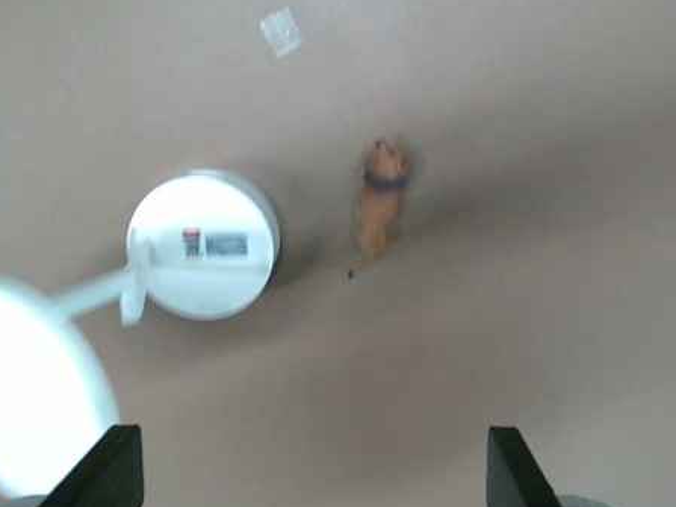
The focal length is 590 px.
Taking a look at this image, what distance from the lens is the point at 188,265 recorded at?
47.9 centimetres

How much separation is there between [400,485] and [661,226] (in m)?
0.338

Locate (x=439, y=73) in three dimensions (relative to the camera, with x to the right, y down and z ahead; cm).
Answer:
(7.9, -14.1, 44.7)

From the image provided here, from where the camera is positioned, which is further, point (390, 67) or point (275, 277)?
point (275, 277)

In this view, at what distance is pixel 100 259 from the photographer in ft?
1.682

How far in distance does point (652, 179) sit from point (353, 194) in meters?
0.245

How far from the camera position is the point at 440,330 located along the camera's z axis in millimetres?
520

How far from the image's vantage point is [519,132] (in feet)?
1.508

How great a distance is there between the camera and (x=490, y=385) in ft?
1.759

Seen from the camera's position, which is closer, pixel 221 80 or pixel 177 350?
pixel 221 80

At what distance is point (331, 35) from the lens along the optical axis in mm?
441

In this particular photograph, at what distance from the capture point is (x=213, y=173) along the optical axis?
47.9 centimetres

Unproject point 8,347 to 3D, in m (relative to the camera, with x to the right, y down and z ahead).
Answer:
(-0.150, 0.042, 0.273)

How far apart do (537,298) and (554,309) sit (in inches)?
0.72

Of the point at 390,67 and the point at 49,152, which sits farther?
the point at 49,152

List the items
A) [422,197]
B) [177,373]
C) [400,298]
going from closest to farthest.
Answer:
[422,197] → [400,298] → [177,373]

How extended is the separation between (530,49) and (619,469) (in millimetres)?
401

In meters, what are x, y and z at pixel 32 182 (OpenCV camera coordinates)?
(-0.256, -0.060, 0.492)

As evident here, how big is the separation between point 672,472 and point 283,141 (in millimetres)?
478

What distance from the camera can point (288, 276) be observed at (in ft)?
1.674

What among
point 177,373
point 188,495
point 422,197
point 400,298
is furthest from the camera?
point 188,495

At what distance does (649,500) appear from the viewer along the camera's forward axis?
570mm

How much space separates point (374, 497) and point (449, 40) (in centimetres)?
42.9
